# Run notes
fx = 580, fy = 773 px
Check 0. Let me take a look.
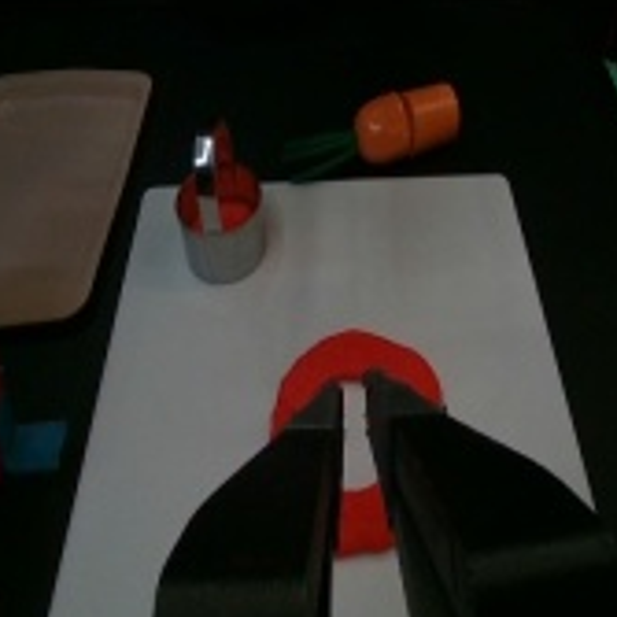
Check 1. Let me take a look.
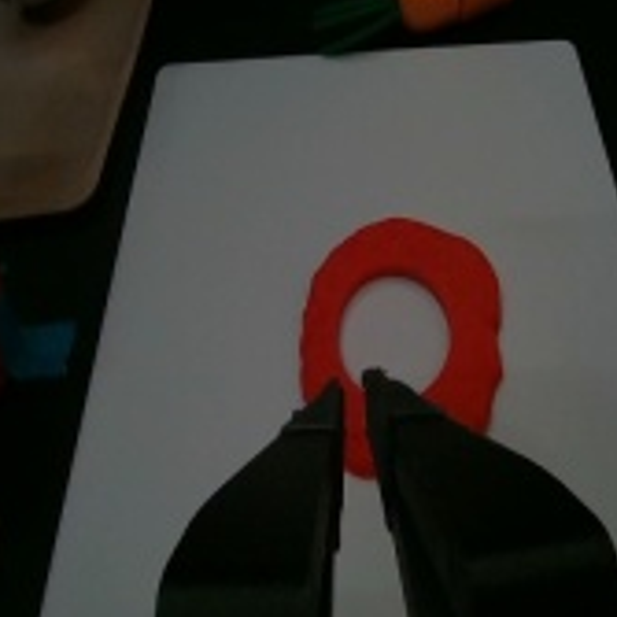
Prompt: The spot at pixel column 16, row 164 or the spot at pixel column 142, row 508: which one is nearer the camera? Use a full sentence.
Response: Between the spot at pixel column 16, row 164 and the spot at pixel column 142, row 508, the one more in the foreground is the spot at pixel column 142, row 508.

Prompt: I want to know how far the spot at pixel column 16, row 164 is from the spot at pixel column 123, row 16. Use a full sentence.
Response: The segment joining the spot at pixel column 16, row 164 and the spot at pixel column 123, row 16 has a length of 11.2 centimeters.

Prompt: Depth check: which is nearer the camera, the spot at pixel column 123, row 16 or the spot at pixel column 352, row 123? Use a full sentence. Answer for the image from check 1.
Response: Between the spot at pixel column 123, row 16 and the spot at pixel column 352, row 123, the one more in the foreground is the spot at pixel column 352, row 123.

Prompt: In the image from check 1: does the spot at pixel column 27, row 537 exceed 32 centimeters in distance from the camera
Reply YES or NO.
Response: NO

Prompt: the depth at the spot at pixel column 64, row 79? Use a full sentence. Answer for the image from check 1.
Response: Looking through the camera, the spot at pixel column 64, row 79 is about 38.8 centimeters away.

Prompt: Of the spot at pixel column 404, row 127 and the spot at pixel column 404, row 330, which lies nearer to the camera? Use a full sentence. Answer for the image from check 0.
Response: The spot at pixel column 404, row 127 and the spot at pixel column 404, row 330 differ in depth, and the closer of them is the spot at pixel column 404, row 330.

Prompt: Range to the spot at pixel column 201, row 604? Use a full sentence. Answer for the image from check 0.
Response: By my estimate, the spot at pixel column 201, row 604 is 7.1 centimeters from the camera.

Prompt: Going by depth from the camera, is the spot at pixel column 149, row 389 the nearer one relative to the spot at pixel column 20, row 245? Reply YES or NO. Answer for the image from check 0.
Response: YES

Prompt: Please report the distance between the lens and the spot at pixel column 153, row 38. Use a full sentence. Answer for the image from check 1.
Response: From the lens, the spot at pixel column 153, row 38 is about 39.7 centimeters away.

